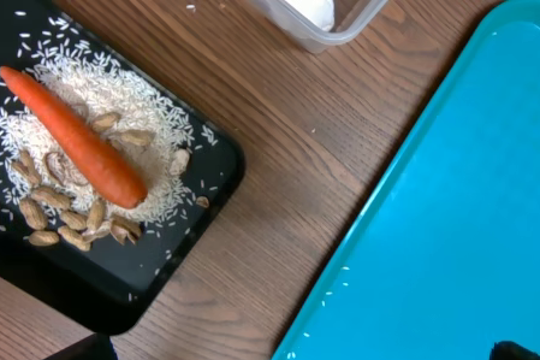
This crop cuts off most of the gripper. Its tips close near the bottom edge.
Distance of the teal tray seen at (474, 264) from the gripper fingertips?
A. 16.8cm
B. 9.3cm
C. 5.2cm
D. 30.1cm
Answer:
D.
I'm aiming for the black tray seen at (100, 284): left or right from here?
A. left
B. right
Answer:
A.
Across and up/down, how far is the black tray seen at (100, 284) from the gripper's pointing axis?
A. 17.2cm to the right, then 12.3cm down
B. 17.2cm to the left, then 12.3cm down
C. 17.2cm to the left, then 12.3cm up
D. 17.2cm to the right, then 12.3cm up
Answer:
B.
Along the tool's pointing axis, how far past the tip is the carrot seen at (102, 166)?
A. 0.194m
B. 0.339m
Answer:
A.
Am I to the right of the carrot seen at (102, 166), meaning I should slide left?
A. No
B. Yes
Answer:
B.
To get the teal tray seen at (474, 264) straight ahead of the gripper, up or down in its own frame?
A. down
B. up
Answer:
A.
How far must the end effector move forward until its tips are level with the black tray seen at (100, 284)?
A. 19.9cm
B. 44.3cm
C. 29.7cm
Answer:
A.
